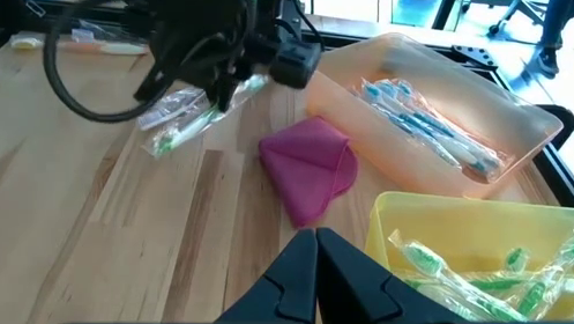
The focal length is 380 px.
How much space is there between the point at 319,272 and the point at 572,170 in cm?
49.3

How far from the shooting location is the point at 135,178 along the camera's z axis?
375 millimetres

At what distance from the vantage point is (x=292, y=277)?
7.2cm

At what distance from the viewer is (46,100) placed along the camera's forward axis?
448mm

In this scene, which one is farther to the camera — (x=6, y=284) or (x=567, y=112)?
(x=567, y=112)

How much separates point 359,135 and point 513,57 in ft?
10.41

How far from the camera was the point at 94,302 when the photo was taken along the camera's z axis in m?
0.28

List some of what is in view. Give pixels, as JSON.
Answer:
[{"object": "clear wrapper", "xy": [180, 122]}]

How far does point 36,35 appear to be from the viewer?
21.39 inches

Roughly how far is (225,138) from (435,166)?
231mm

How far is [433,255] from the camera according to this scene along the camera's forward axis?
0.28m

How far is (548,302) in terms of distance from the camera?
28.3cm

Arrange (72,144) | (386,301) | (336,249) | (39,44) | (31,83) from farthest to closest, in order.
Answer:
(39,44)
(31,83)
(72,144)
(336,249)
(386,301)

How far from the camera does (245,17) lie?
0.27 metres

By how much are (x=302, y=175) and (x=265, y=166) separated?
43 millimetres

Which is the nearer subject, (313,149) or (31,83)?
(313,149)

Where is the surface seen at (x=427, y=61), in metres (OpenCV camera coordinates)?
(0.206, -0.146, 0.552)

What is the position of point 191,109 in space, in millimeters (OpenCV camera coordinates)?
(-120, -65, 467)
